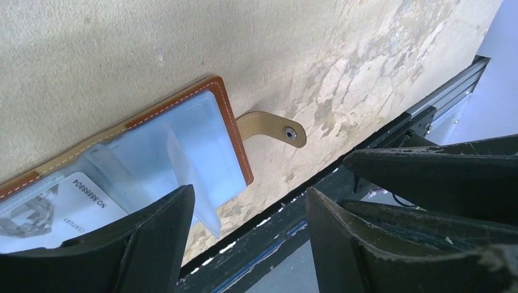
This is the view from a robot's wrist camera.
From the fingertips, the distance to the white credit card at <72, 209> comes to 92 millimetres.
